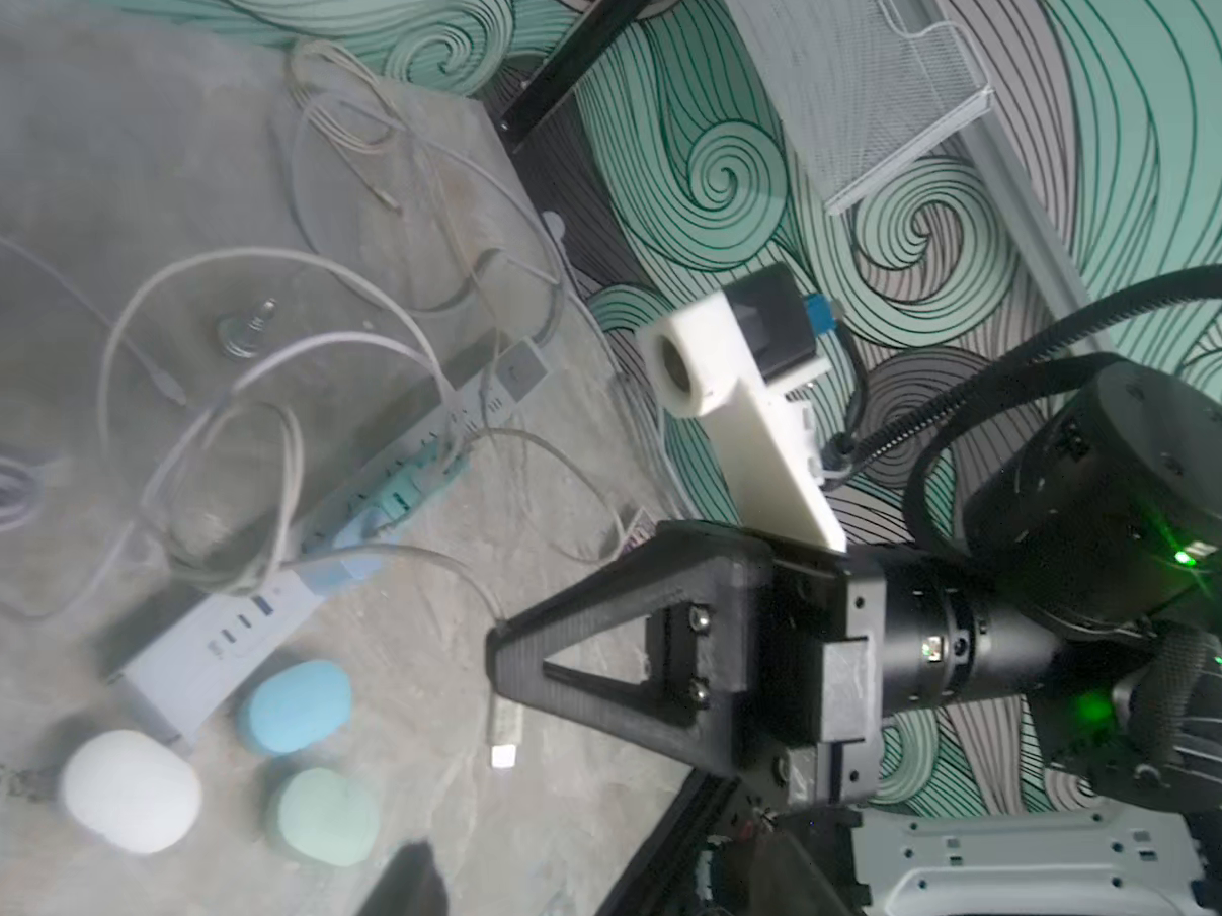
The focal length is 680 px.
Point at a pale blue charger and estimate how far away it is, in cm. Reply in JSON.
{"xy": [294, 714], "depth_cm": 37.3}
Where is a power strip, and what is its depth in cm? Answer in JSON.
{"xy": [192, 668], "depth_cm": 34.0}
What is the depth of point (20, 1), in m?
0.438
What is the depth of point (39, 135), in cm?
41.5
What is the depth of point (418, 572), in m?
0.495
